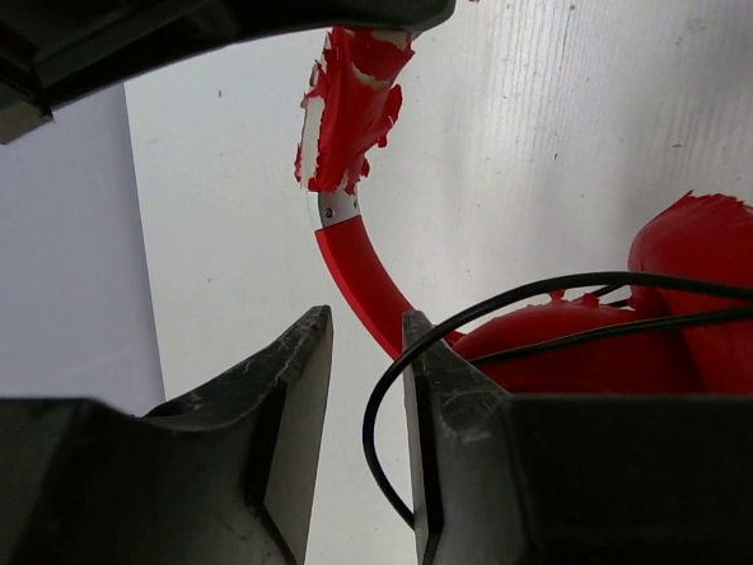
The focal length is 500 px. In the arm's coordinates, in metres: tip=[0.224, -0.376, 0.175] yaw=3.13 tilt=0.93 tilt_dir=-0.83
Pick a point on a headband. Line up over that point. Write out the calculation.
Headband: pixel (355, 272)
Going straight down, the gripper lands at: (578, 238)
Error right in the image ≈ -0.026 m
Error up in the image ≈ 0.006 m (measured parallel to the ground, though from here the point appears below the landing spot)
Image right, in the arm's axes = (cos(yaw), sin(yaw)) = (cos(3.13), sin(3.13)) = (-1.000, 0.012)
Image up, in the arm's axes = (-sin(yaw), cos(yaw)) = (-0.012, -1.000)
Move = error right × image right + error up × image up = -0.026 × (-1.000, 0.012) + 0.006 × (-0.012, -1.000) = (0.026, -0.006) m
Goal = tip + move = (0.224, -0.376) + (0.026, -0.006) = (0.250, -0.382) m
Length of the move = √(0.026² + (-0.006)²) = 0.027 m
Lined up before moving (within 0.02 m)? 0.027 ≥ 0.02, so no
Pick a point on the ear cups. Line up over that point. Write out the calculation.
Ear cups: pixel (584, 348)
Going straight down, the gripper lands at: (578, 238)
Error right in the image ≈ 0.057 m
Error up in the image ≈ 0.001 m
Image right, in the arm's axes = (cos(yaw), sin(yaw)) = (cos(3.13), sin(3.13)) = (-1.000, 0.012)
Image up, in the arm's axes = (-sin(yaw), cos(yaw)) = (-0.012, -1.000)
Move = error right × image right + error up × image up = 0.057 × (-1.000, 0.012) + 0.001 × (-0.012, -1.000) = (-0.057, 0.000) m
Goal = tip + move = (0.224, -0.376) + (-0.057, 0.000) = (0.167, -0.376) m
Length of the move = √((-0.057)² + 0.000²) = 0.057 m
Lined up before moving (within 0.02 m)? 0.057 ≥ 0.02, so no
